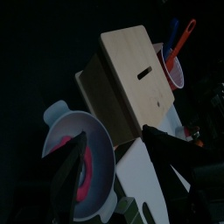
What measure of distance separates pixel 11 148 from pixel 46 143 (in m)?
0.08

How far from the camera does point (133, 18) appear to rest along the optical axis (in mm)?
577

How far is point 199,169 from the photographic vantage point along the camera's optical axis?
73 millimetres

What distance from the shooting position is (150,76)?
0.993ft

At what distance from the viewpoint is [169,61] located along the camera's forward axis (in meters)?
0.41

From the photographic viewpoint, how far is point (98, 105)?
315 millimetres

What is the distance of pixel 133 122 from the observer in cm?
26.8

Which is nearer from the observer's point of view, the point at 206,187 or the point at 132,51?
the point at 206,187

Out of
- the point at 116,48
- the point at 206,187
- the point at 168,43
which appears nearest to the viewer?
the point at 206,187

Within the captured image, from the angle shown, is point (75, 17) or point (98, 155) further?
point (75, 17)

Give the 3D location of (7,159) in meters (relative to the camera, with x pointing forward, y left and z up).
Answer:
(0.220, 0.170, -0.058)

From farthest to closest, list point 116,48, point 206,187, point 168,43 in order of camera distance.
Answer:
point 168,43
point 116,48
point 206,187

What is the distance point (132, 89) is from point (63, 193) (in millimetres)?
187

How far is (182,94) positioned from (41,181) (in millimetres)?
695

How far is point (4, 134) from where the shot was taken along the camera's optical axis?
225mm

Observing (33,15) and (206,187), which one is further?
(33,15)

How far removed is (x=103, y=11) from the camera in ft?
1.54

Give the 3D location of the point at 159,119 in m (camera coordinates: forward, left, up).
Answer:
(0.286, -0.100, -0.011)

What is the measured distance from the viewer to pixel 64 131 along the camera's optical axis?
0.25m

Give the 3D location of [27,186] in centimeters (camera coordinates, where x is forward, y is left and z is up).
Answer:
(7.0, 4.4, -2.9)

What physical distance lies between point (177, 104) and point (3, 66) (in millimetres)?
594

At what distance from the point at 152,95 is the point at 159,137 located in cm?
19.1

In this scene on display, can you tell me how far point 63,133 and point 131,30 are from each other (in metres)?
0.21
